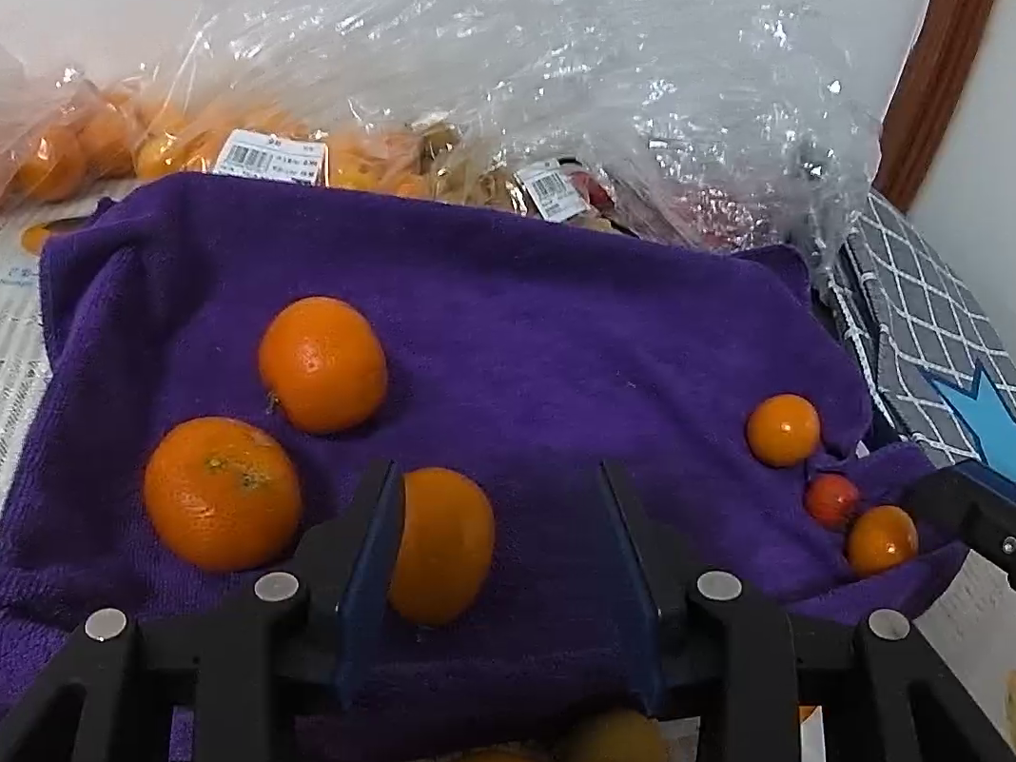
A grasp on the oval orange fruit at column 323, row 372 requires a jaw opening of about 3.6 cm.
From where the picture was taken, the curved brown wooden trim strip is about 51.7 cm away.
